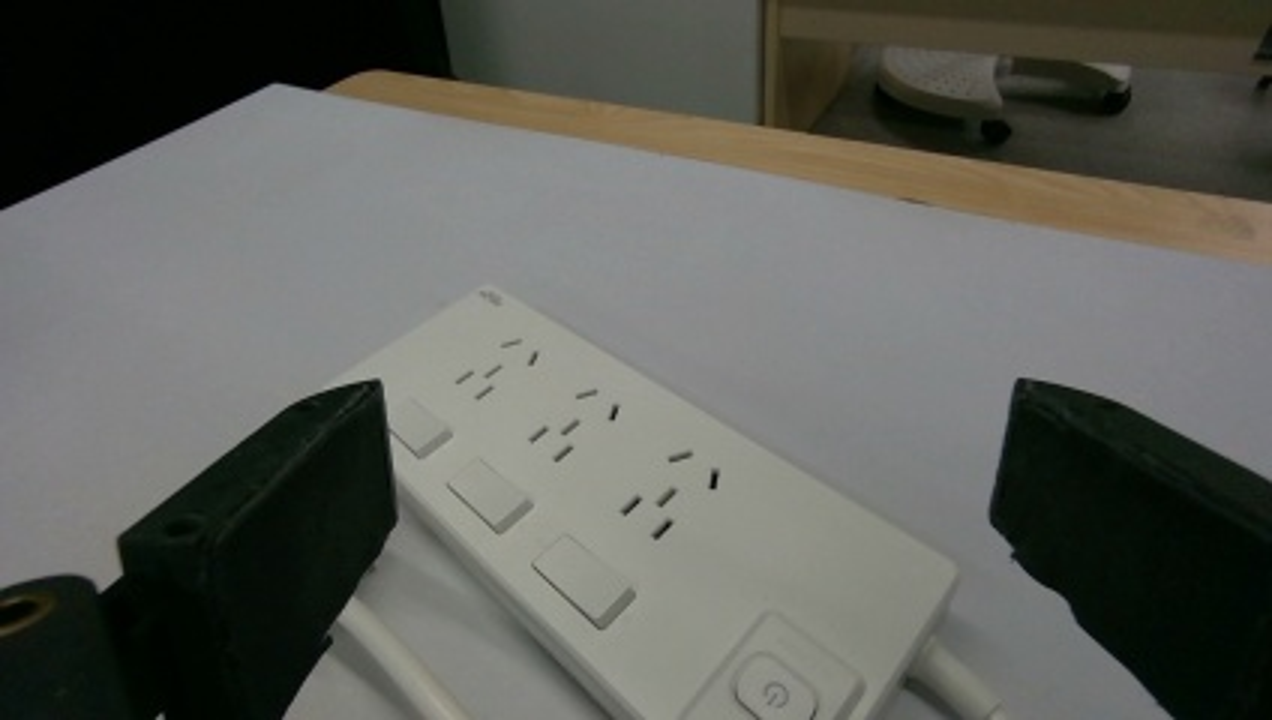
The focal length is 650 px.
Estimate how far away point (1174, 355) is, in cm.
24.9
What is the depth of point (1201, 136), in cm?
146.8
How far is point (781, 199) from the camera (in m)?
0.357
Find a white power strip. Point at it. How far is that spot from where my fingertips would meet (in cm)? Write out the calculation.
Where the fingertips would meet: at (686, 397), depth ≈ 11.2 cm
White power strip: at (727, 598), depth ≈ 17.2 cm
Forward = object depth − fingertip depth = 17.2 − 11.2 = 6.0 cm
Right of the fingertips ≈ 1.6 cm
Down from the fingertips ≈ 5.7 cm
Distance = √(forward² + right² + down²) = √(6.0² + 1.6² + 5.7²) = 8.4 cm
